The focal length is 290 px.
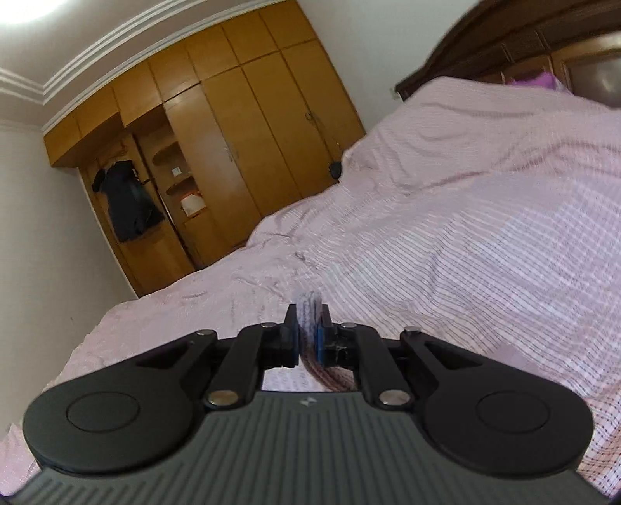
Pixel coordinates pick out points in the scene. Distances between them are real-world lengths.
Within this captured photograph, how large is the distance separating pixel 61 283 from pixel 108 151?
76.57 inches

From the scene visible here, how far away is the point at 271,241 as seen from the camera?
1.195m

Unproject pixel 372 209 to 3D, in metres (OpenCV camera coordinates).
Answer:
(0.175, -0.110, 0.804)

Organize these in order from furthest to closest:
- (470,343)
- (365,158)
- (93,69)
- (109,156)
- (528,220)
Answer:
(109,156) > (93,69) > (365,158) > (528,220) > (470,343)

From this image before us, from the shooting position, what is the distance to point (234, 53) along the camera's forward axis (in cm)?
255.3

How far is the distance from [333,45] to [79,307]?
3690 mm

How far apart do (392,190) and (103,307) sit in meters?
3.148

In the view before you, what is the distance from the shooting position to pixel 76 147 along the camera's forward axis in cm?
248.8

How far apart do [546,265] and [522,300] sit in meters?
0.071

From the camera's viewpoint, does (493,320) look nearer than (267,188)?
Yes

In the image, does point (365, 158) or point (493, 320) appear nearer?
point (493, 320)

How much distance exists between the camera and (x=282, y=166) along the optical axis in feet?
9.437

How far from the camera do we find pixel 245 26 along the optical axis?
98.60 inches

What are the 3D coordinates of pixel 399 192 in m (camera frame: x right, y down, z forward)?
(0.265, -0.167, 0.821)

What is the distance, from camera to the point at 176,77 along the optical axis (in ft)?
8.184

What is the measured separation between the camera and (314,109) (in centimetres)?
283.8

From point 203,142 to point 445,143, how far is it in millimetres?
2498

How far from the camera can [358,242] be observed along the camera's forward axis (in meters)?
0.611

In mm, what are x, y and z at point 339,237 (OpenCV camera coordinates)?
(74, -29, 733)

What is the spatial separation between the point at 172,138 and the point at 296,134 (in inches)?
61.47

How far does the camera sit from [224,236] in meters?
2.900

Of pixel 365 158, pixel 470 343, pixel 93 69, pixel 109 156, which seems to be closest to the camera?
pixel 470 343
